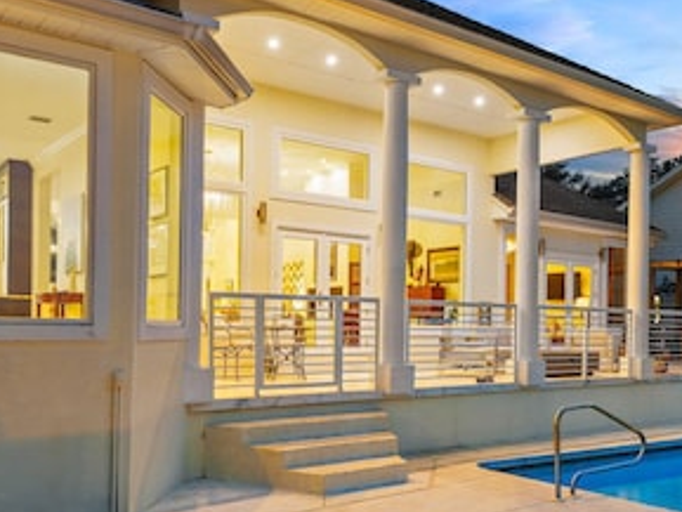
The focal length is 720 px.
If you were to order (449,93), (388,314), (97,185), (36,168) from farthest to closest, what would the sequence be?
(449,93) > (388,314) > (36,168) > (97,185)

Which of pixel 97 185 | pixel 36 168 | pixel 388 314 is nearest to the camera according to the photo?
pixel 97 185

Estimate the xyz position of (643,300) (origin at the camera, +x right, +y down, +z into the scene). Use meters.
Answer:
(5.04, 0.76, 11.79)

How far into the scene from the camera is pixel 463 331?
9654mm

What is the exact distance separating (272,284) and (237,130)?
231cm

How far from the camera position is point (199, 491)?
21.8 feet

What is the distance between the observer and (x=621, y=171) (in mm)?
49081

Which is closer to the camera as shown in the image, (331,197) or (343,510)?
(343,510)

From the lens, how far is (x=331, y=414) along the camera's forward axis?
26.6ft

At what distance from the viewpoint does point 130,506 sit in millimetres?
5668

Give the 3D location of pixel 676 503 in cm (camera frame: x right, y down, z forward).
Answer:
(378, 280, 776)

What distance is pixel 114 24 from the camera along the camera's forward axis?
5514 millimetres

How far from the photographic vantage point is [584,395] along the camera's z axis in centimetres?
1075

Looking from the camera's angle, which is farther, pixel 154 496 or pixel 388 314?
pixel 388 314

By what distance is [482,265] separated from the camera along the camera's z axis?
13541 millimetres

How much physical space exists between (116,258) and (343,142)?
6.59 meters

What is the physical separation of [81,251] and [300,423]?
299 centimetres

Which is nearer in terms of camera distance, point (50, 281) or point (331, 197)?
point (50, 281)

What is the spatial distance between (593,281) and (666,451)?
6.83 metres

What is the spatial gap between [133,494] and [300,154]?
6.80 metres

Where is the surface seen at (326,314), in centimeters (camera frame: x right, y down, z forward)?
(-21, 94, 1116)

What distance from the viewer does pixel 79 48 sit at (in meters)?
5.74

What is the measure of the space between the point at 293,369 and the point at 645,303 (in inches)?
243
